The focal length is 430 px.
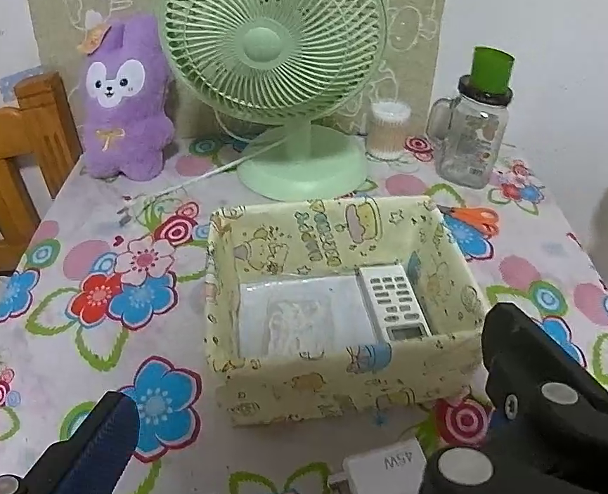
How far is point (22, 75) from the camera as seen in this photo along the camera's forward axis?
1.749 feet

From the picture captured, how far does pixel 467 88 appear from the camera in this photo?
0.479 meters

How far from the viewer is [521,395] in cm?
6.8

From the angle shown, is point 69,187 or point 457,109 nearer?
point 457,109

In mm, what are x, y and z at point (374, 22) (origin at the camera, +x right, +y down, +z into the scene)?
(62, -202, 347)

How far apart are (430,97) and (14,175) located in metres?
0.707

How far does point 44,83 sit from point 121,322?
0.389 m

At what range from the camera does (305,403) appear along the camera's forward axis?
292 mm

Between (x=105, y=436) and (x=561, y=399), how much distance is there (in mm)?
97

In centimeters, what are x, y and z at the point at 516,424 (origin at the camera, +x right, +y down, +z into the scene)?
(3.6, 2.9, 6.2)

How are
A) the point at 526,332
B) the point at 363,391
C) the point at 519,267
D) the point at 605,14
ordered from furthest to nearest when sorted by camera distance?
the point at 605,14
the point at 519,267
the point at 363,391
the point at 526,332

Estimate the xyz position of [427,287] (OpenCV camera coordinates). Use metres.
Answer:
(0.110, 0.035, 0.372)

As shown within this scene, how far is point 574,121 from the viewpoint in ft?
2.092

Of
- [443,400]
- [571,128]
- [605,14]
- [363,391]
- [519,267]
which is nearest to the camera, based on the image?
[363,391]

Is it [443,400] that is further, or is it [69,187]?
[69,187]

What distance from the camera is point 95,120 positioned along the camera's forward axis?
0.507 m

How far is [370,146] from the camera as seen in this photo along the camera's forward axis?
602mm

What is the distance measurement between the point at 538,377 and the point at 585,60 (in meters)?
0.721

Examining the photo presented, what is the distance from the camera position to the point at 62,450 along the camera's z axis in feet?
0.252

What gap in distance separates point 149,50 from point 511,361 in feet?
1.826

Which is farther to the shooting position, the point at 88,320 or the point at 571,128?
the point at 571,128

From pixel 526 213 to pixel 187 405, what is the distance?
18.58 inches

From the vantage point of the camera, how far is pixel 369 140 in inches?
23.65
